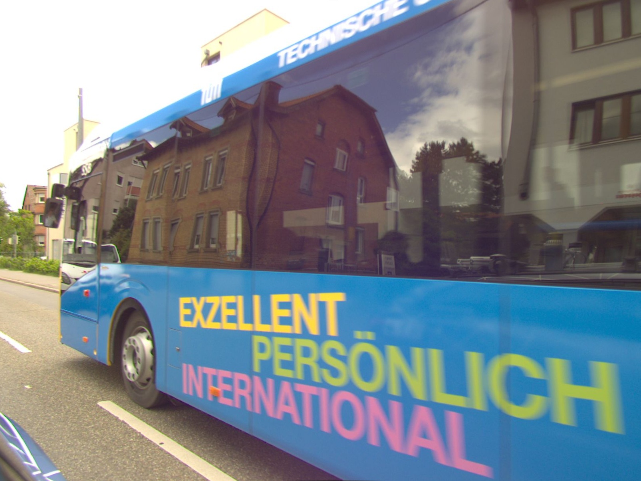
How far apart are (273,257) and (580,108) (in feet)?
9.11

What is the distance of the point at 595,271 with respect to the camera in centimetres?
137

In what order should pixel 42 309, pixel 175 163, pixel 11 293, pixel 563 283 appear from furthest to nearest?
pixel 11 293 > pixel 42 309 > pixel 175 163 > pixel 563 283

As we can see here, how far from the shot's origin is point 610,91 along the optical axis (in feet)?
6.66

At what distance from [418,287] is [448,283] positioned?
24.1 inches

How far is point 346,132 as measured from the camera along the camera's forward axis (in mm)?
2180

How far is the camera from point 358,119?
2139mm

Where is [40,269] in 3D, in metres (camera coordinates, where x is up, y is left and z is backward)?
(-1.71, 16.91, -24.89)

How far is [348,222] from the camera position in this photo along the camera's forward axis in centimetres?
213

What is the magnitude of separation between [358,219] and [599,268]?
106 centimetres

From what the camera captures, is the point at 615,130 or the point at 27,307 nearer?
the point at 615,130

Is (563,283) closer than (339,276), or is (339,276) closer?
(563,283)

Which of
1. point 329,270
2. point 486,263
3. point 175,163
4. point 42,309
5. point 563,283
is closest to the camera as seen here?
point 486,263

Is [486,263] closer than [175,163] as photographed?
Yes

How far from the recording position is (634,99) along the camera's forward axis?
253 centimetres

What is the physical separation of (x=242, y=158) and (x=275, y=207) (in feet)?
2.07

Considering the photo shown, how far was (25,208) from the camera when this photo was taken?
78905 mm

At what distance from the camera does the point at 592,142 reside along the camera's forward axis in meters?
3.41

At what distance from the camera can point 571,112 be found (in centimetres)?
273

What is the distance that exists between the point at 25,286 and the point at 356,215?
2179 centimetres

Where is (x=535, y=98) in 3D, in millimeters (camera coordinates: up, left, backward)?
(832, -1299, -2362)

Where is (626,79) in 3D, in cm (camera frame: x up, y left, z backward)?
(81, -158, -201)

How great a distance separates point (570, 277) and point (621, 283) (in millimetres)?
1951
